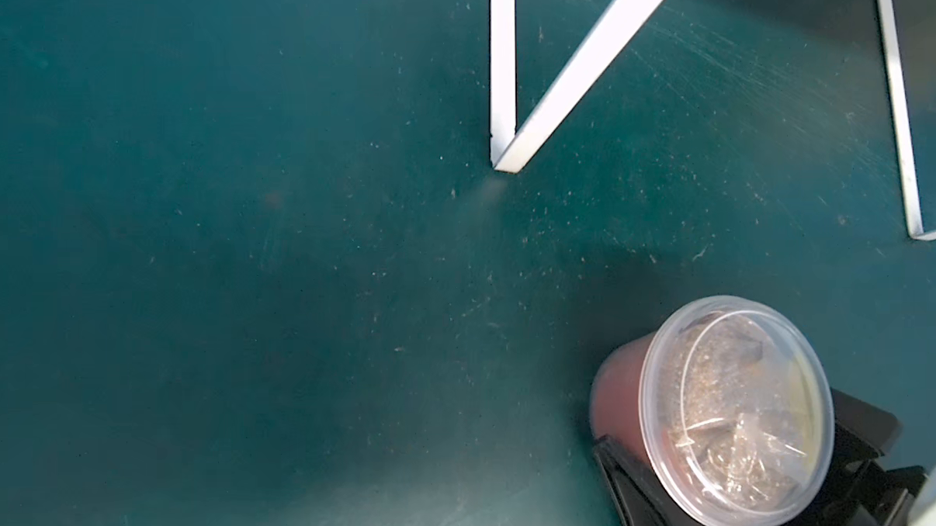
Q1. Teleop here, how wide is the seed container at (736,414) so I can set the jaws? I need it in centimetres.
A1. Somewhere near 8 centimetres.

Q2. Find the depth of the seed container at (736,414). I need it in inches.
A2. I'd say 7 inches.

